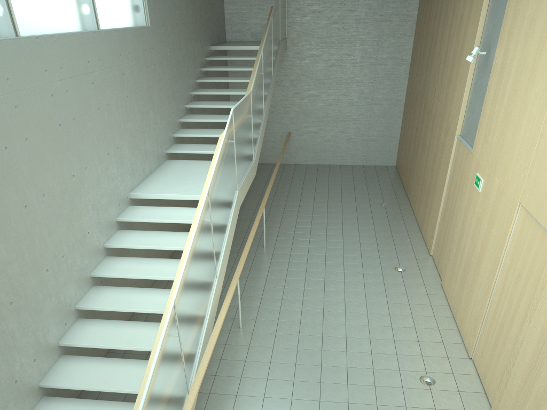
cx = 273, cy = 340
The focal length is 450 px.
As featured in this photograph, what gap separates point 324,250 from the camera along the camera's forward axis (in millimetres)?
8462

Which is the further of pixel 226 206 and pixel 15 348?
pixel 226 206

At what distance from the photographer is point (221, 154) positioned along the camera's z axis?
518cm

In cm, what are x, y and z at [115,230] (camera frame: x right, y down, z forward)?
(-210, -146, 603)

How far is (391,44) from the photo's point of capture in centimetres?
1129

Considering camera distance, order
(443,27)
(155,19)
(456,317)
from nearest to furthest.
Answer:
(456,317) → (155,19) → (443,27)

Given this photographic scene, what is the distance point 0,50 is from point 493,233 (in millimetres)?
5152

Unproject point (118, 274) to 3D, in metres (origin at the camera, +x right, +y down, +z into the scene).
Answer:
(-1.84, -0.79, 5.39)

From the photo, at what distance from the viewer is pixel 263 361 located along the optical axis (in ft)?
19.1

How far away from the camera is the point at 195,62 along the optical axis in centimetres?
914

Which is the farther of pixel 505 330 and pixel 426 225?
pixel 426 225

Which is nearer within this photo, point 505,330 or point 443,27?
point 505,330

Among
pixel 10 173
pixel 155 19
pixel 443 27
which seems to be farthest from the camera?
pixel 443 27

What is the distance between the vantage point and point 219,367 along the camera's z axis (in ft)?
18.8

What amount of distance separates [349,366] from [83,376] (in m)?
3.09

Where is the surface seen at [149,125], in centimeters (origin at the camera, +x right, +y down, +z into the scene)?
(-190, -331, 698)

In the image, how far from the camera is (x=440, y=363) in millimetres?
5738

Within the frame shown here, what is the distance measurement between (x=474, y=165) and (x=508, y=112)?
1.06 m

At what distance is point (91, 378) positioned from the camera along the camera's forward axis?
15.1 ft

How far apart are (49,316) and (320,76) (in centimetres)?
1043

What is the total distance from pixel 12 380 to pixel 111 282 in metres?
2.20

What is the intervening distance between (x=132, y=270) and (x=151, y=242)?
0.51 metres

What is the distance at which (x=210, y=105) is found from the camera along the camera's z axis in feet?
28.1
